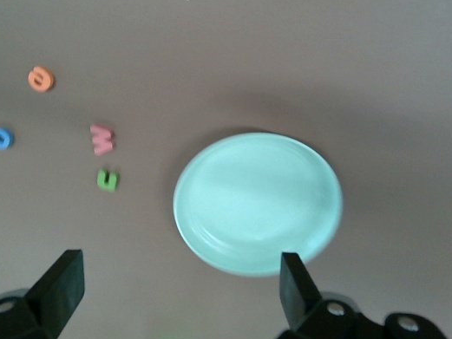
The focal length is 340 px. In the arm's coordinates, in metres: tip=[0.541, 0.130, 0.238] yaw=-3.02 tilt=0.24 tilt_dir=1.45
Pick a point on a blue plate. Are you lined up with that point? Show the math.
Blue plate: at (258, 197)
Where the gripper would land: (207, 117)
Offset right in the picture ≈ 0.062 m
Offset up in the picture ≈ -0.103 m
Picture right, in the arm's axes = (cos(yaw), sin(yaw)) = (cos(-3.02), sin(-3.02)) = (-0.993, -0.121)
Picture up, in the arm's axes = (-sin(yaw), cos(yaw)) = (0.121, -0.993)
Move = offset right * picture right + offset up * picture up = 0.062 * (-0.993, -0.121) + (-0.103) * (0.121, -0.993) = (-0.074, 0.095) m
Target = tip + move = (0.541, 0.130) + (-0.074, 0.095) = (0.467, 0.225) m
Distance to move = sqrt((-0.074)^2 + 0.095^2) = 0.120 m
Lined up (within 0.02 m)? 0.120 >= 0.02, so no
